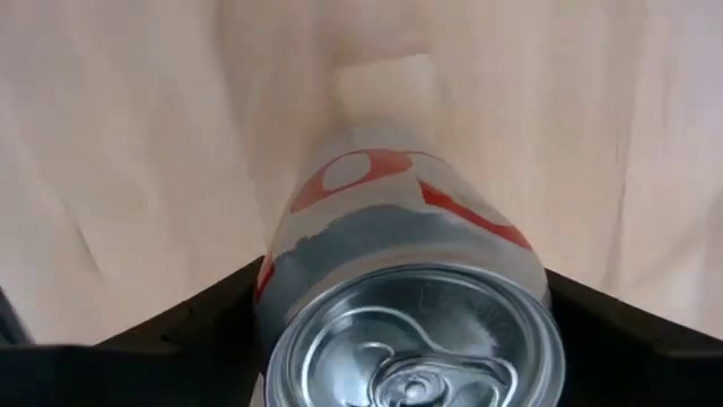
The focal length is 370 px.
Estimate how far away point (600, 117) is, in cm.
16.7
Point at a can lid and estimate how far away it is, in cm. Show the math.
Position in the image: (430, 335)
Edges: (284, 335), (557, 335)
Apparent size = 557 - 284 = 273 px
True size ≈ 5.3 cm
Distance = focal length × true size / apparent size = 370 × 5.3 / 273 = 7.2 cm
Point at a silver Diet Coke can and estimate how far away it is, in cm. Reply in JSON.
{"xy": [404, 320], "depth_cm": 6.8}
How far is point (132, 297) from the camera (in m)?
0.196
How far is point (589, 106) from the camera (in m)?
0.165
